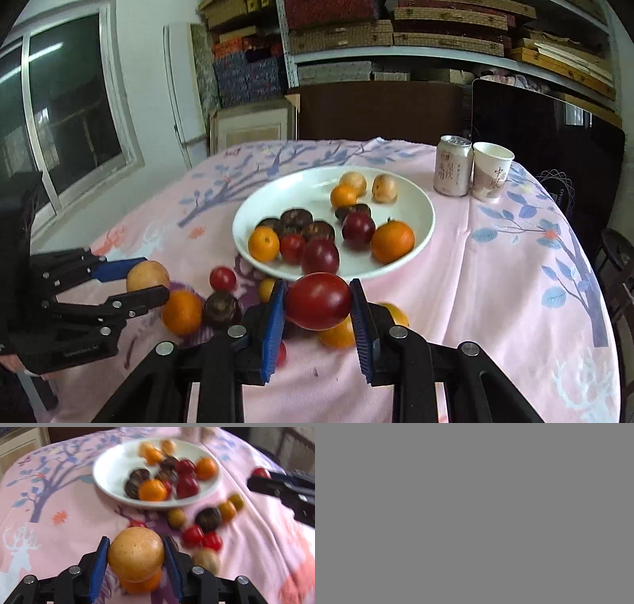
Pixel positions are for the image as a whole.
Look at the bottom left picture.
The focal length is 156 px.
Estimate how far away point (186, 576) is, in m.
0.075
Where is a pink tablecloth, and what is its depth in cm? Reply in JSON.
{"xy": [67, 531], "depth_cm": 23.2}
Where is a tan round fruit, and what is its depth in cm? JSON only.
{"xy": [136, 554], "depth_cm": 10.1}
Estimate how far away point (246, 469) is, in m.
0.315
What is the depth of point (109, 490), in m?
0.268
